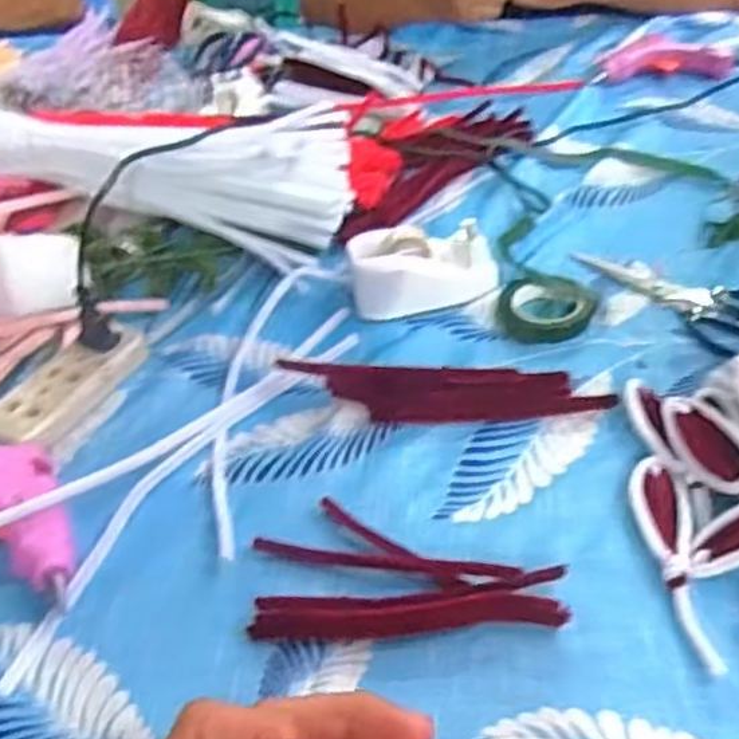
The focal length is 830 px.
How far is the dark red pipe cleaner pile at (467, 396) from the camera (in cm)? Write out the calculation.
Endpoints: (276, 362), (616, 405)
Actual span ≈ 20.9 cm
Span in pixels = √((616 - 276)² + (405 - 362)²) = 343 px
Depth = focal length · actual span / span in pixels = 830 · 20.9 / 343 = 50.6 cm
